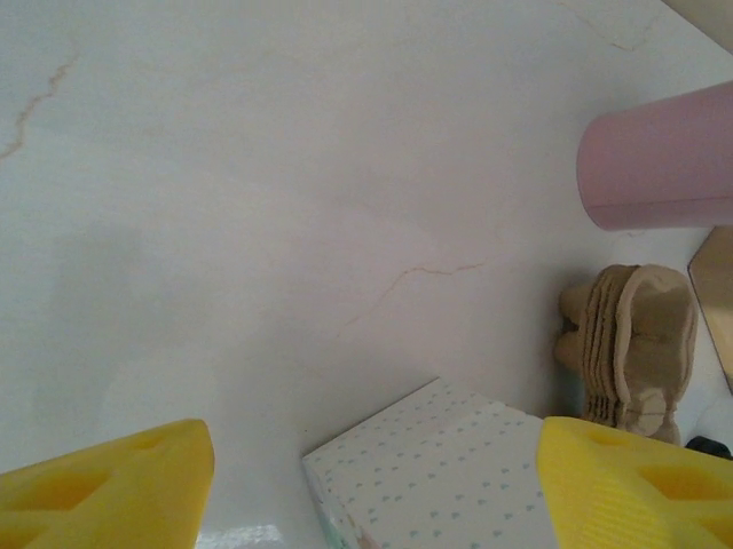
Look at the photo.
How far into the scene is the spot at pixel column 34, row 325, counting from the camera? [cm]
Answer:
The camera sees the spot at pixel column 34, row 325 at a depth of 19.8 cm.
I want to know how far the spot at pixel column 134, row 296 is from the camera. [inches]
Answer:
From the viewpoint of this photo, the spot at pixel column 134, row 296 is 8.6 in away.
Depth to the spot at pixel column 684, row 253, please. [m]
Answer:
The z-distance from the camera to the spot at pixel column 684, row 253 is 0.475 m.
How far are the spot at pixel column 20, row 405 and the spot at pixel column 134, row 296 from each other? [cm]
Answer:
Straight-line distance, the spot at pixel column 20, row 405 to the spot at pixel column 134, row 296: 6.5 cm.
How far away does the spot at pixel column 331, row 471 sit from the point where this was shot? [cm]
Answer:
Measured from the camera, the spot at pixel column 331, row 471 is 23.9 cm away.
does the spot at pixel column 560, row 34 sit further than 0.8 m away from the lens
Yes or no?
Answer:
No.
